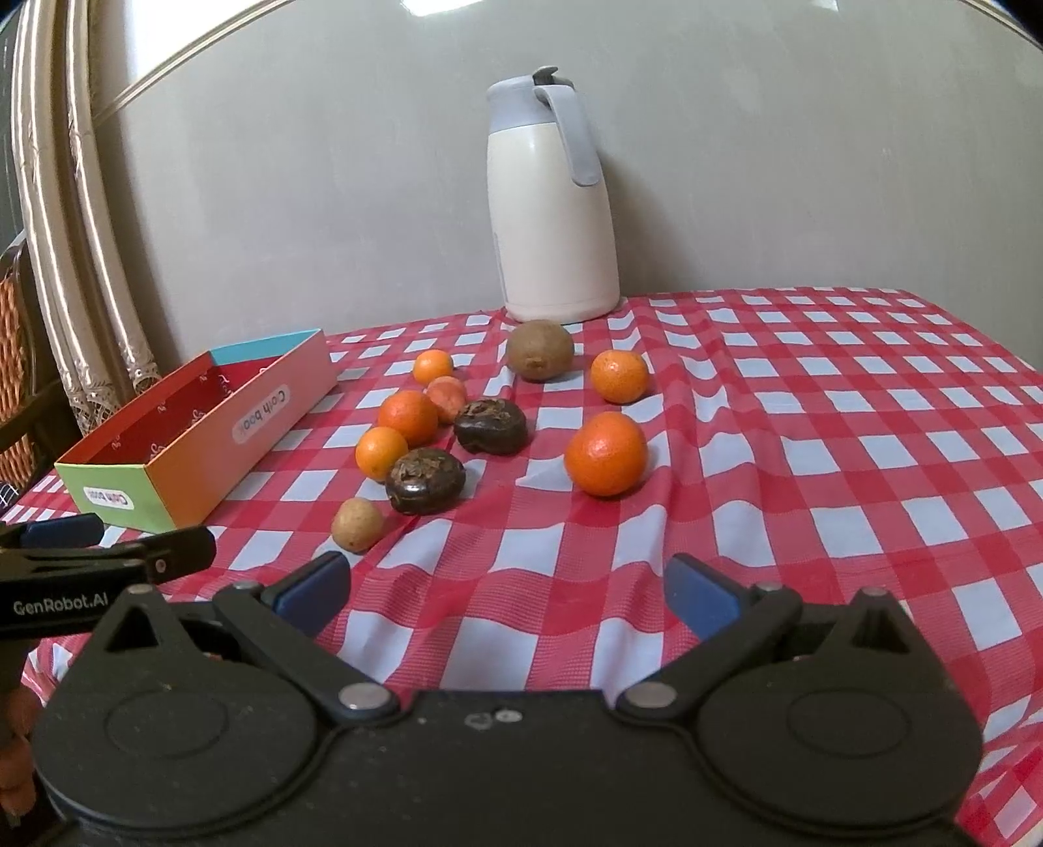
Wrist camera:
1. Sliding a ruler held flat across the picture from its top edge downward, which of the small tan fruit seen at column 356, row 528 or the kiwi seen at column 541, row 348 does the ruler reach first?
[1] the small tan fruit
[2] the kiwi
2
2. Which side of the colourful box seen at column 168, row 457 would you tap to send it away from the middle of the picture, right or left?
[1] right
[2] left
1
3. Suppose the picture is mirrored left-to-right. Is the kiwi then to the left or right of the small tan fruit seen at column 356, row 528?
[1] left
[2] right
1
